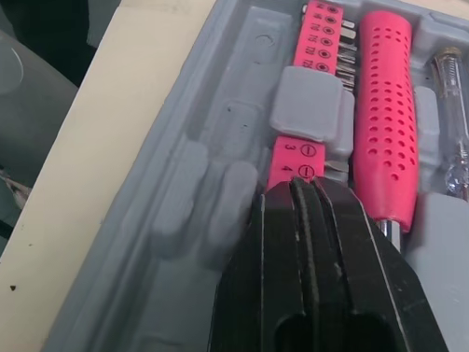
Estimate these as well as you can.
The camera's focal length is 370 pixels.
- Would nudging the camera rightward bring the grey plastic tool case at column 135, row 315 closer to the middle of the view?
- no
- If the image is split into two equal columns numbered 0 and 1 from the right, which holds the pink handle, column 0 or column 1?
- column 0
